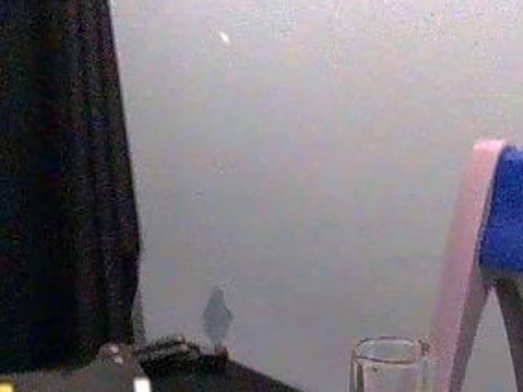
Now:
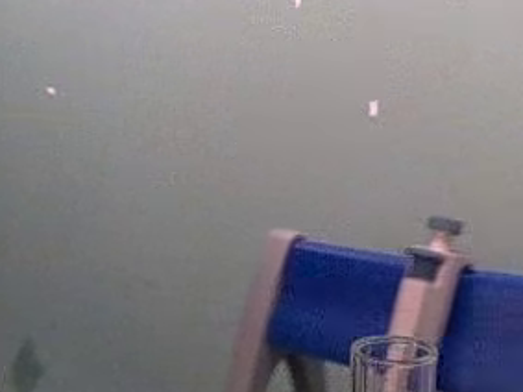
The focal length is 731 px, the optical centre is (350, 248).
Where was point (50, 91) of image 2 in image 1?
[224, 37]
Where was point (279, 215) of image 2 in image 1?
[472, 136]
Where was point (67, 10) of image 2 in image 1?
out of view
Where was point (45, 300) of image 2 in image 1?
[231, 247]
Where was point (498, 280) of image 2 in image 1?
out of view
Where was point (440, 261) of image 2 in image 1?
out of view
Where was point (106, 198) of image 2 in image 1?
[285, 139]
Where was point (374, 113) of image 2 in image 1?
out of view
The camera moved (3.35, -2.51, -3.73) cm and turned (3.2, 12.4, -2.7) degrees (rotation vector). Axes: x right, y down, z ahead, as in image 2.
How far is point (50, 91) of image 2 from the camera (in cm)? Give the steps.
In image 1: (224, 37)
Lens distortion: small
Without the rotation = (224, 37) rotated by (-3.2, -12.4, 2.7) degrees = (65, 59)
Disparity in y = 59 - 91 = -32 px
Pixels from centre = 59 - 248 = -189 px
Depth = (focal length × move down - pixels from centre × move ahead) / disparity = (731 × (-2.51) - (-189) × (-3.73)) / (-32) = (-1834.81 - 704.97) / (-32) = -2539.78 / (-32) = 79.4 cm
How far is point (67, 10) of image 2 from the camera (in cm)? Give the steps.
In image 1: out of view, so can't triangulate
Depth by eye ≈ 77.1 cm
